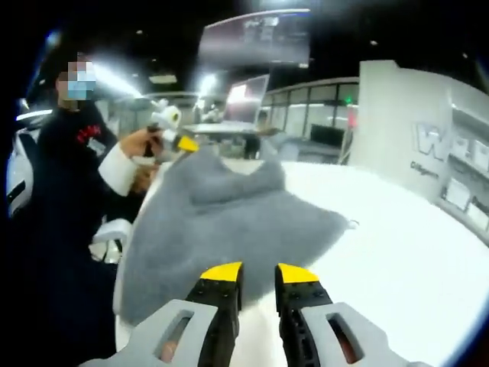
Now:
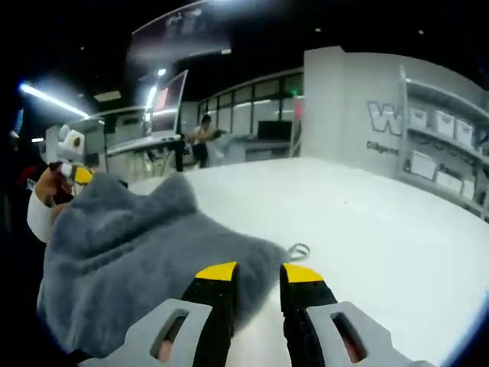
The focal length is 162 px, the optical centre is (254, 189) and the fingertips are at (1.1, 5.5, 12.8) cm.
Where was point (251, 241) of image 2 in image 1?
[330, 214]
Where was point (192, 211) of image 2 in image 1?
[280, 190]
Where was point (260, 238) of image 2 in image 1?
[336, 212]
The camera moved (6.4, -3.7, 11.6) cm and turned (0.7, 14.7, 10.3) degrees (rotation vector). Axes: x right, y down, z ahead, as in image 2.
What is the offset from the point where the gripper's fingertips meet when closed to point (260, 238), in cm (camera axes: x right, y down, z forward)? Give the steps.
In image 1: (336, 212)
Lens distortion: small
Without the rotation = (336, 212) rotated by (-0.7, -14.7, -10.3) degrees = (292, 202)
Disparity in y = 202 - 238 = -36 px
Pixels from centre = 202 - 189 = 13 px
Depth = (focal length * move down - pixels from centre * move ahead) / disparity = (162 * (-3.7) - 13 * 11.6) / (-36) = (-599.4 - 150.8) / (-36) = -750.2 / (-36) = 20.8 cm
Right of the camera ≈ 0.8 cm
Down from the camera ≈ 6.5 cm
Offset = (right, down, depth) - fingertips = (0.8, 6.5, 20.8) - (1.1, 5.5, 12.8) = (-0.3, 1.0, 8.0) cm
Is that point where the fingertips would close? no
